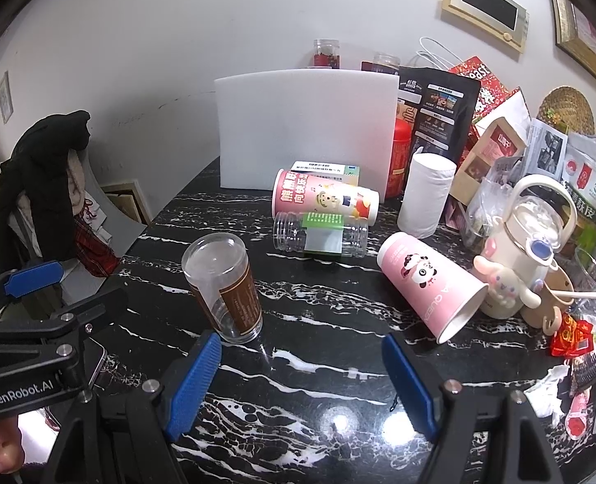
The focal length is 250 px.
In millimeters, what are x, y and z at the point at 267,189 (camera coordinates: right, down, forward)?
(-66, -114, 534)

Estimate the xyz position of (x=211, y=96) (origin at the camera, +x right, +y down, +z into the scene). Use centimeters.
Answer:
(-25.1, -43.3, 62.6)

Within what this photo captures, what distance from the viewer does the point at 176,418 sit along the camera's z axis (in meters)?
0.059

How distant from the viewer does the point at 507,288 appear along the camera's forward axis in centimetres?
21.3

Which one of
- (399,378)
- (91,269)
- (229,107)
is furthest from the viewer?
(91,269)

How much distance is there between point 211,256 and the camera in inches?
8.37

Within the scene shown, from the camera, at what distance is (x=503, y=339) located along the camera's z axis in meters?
0.245

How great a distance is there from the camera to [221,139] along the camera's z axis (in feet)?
1.637

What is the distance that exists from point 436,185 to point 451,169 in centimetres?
3.8

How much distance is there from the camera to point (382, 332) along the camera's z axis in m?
0.278

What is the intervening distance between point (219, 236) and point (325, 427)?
8.45 inches

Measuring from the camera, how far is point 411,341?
0.266 metres

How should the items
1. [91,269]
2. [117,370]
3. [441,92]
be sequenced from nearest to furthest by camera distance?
1. [117,370]
2. [441,92]
3. [91,269]

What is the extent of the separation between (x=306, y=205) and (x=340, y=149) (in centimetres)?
14.1

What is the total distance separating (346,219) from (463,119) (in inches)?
11.14

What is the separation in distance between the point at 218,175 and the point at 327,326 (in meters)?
0.488

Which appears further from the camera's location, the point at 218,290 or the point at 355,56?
the point at 355,56

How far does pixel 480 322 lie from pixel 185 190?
2.149 feet

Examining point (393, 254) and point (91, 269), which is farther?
point (91, 269)

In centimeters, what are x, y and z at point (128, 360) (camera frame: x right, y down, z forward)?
(-22.4, 14.9, 24.8)

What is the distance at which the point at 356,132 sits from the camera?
1.344ft

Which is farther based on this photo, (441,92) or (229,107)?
(229,107)

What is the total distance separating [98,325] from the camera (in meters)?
0.093
